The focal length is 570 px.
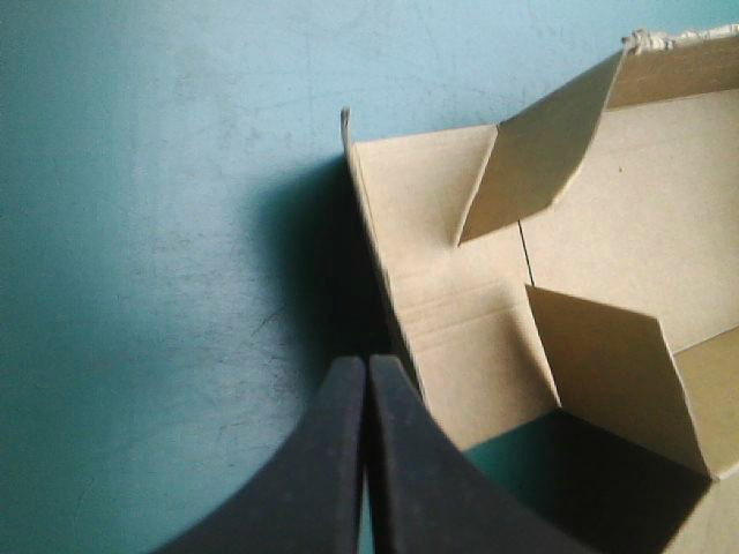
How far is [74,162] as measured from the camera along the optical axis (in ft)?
0.850

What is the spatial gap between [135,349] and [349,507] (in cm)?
22.1

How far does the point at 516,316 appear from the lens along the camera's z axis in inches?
13.26

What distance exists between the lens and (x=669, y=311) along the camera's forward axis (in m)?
0.385

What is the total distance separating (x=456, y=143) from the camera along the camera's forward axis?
0.324 meters

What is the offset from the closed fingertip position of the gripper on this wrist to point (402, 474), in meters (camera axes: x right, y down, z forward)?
(0.003, -0.002, -0.045)

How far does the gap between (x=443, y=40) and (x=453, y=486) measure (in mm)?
315

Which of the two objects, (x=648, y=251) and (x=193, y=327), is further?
(x=648, y=251)

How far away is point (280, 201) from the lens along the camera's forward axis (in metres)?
0.295

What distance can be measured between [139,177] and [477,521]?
0.245m

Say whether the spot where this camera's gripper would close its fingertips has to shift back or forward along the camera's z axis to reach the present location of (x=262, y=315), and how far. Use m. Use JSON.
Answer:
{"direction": "forward", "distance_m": 0.167}

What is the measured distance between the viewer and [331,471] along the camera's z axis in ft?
0.248

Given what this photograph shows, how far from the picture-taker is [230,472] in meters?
0.274

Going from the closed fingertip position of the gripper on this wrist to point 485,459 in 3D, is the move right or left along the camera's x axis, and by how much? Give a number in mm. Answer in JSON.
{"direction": "right", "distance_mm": 67}

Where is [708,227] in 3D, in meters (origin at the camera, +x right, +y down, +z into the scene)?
(0.241, -0.014, 0.405)

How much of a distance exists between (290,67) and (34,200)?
0.139 metres

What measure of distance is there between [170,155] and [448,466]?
23.6cm

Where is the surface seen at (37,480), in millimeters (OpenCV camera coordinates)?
(-138, 98, 243)

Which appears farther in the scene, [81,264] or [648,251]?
[648,251]

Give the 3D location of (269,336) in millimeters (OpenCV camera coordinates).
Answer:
(-48, 44, 287)

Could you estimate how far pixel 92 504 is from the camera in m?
0.251

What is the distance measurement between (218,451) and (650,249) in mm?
298

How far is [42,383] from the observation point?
0.247 metres

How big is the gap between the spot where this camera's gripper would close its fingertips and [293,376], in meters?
0.178
